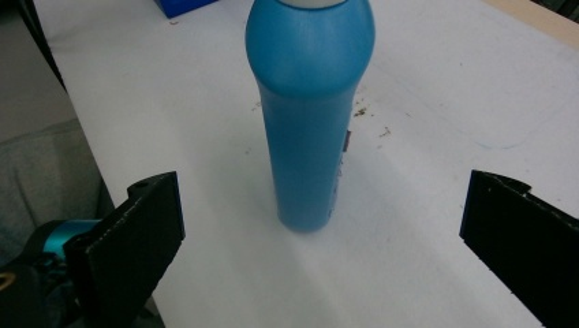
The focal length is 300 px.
the spot at pixel (x=60, y=164) / the bottle at pixel (x=310, y=116) distance (cm):
37.7
depth of the bottle at pixel (x=310, y=116) (cm):
11.9
distance camera to the spot at pixel (x=568, y=93) (cm):
30.7
farther target (the spot at pixel (x=306, y=44), the spot at pixel (x=26, y=85)):
spot at pixel (x=26, y=85)
measured distance the spot at pixel (x=384, y=282) to the spot at pixel (x=306, y=44) (cm):
18.4
the spot at pixel (x=418, y=66) distance from viewpoint (cm):
33.3
